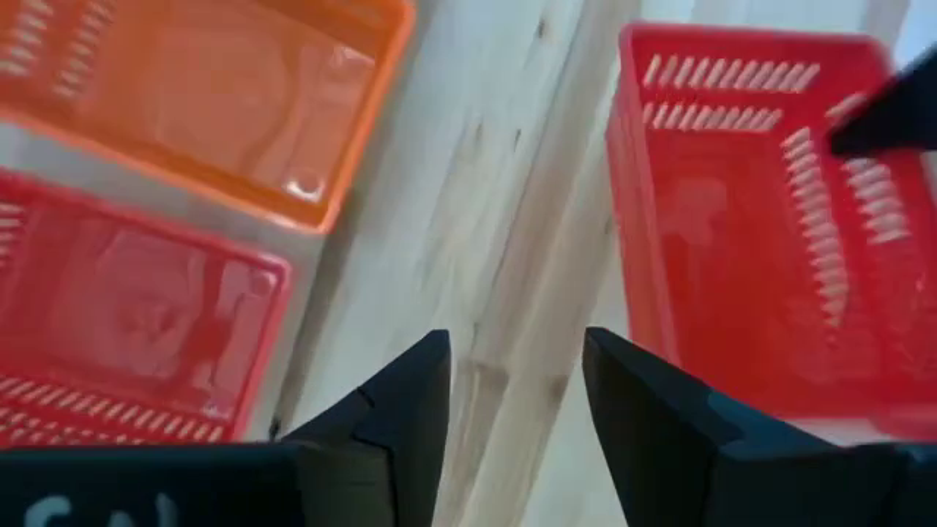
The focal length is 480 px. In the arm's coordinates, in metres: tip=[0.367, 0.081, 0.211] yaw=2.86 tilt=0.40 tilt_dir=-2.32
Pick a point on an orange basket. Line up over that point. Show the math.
Orange basket: pixel (220, 92)
Going straight down, the gripper lands at: (430, 298)
Gap right in the picture: about -0.118 m
Gap up in the picture: about 0.115 m
Picture right, in the arm's axes = (cos(yaw), sin(yaw)) = (cos(2.86), sin(2.86)) = (-0.961, 0.278)
Picture up, in the arm's axes = (-sin(yaw), cos(yaw)) = (-0.278, -0.961)
Move = gap right * picture right + gap up * picture up = -0.118 * (-0.961, 0.278) + 0.115 * (-0.278, -0.961) = (0.081, -0.143) m
Target = tip + move = (0.367, 0.081) + (0.081, -0.143) = (0.448, -0.062) m
Length of the move = sqrt(0.081^2 + (-0.143)^2) = 0.164 m
Lined up before the move (within 0.02 m)? 0.164 >= 0.02, so no
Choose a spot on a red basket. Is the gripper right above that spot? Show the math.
Red basket: pixel (141, 302)
Going straight down, the gripper lands at: (430, 298)
Gap right in the picture: about -0.158 m
Gap up in the picture: about 0.003 m
Picture right, in the arm's axes = (cos(yaw), sin(yaw)) = (cos(2.86), sin(2.86)) = (-0.961, 0.278)
Picture up, in the arm's axes = (-sin(yaw), cos(yaw)) = (-0.278, -0.961)
Move = gap right * picture right + gap up * picture up = -0.158 * (-0.961, 0.278) + 0.003 * (-0.278, -0.961) = (0.151, -0.047) m
Target = tip + move = (0.367, 0.081) + (0.151, -0.047) = (0.518, 0.034) m
Length of the move = sqrt(0.151^2 + (-0.047)^2) = 0.158 m
Lined up (within 0.02 m)? 0.158 >= 0.02, so no
